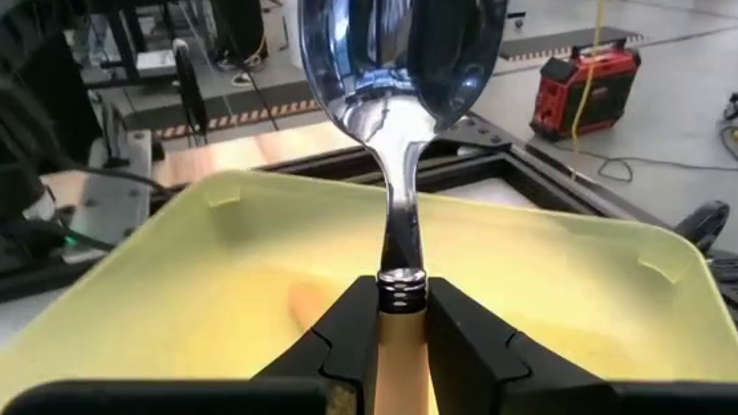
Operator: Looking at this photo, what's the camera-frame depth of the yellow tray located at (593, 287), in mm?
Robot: about 210 millimetres
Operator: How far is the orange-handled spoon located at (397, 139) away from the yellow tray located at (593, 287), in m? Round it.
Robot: about 0.16 metres
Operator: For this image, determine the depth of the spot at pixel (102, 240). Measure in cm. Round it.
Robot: about 28 centimetres
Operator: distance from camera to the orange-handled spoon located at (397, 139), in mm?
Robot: about 108 millimetres
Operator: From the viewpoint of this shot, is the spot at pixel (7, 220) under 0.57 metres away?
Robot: yes
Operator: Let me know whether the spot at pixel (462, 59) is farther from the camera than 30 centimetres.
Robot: no
